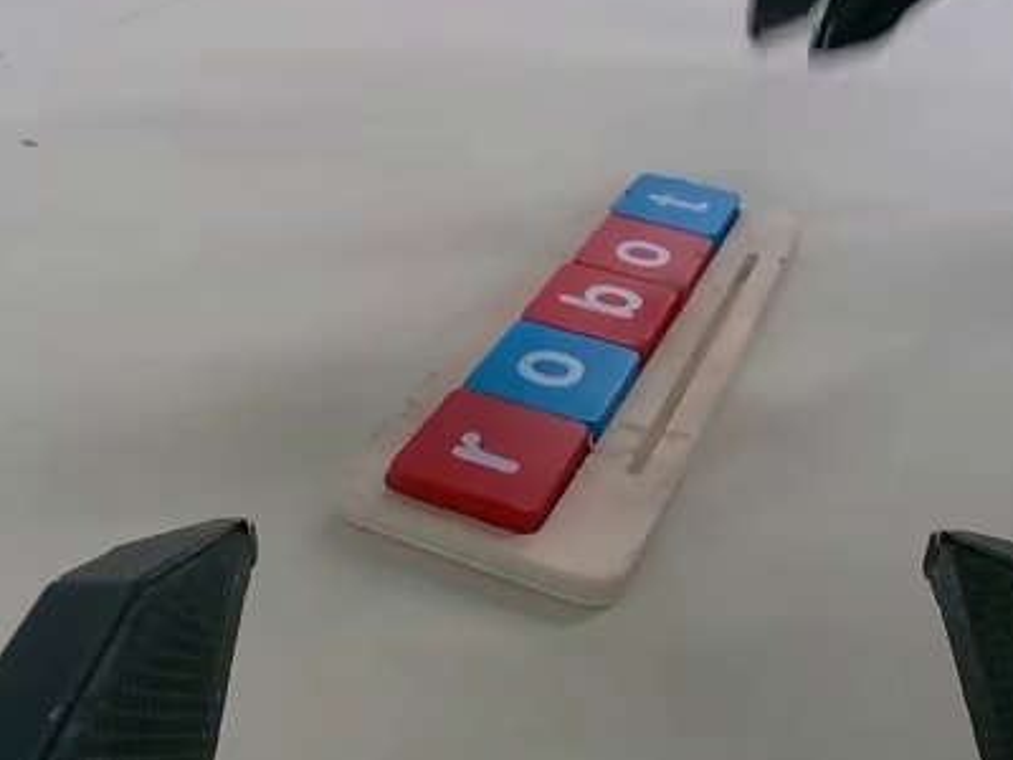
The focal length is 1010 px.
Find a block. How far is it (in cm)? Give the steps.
Pixel: (492, 462)
Edges: (413, 434), (565, 483)
Size in the image = √((565 - 413)² + (483 - 434)²) = 160 px
Real size ≈ 3.3 cm
Distance from the camera = focal length × real size / size in the image = 1010 × 3.3 / 160 = 20.8 cm
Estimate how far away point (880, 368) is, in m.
0.25
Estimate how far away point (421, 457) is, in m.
0.20
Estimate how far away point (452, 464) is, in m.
0.20
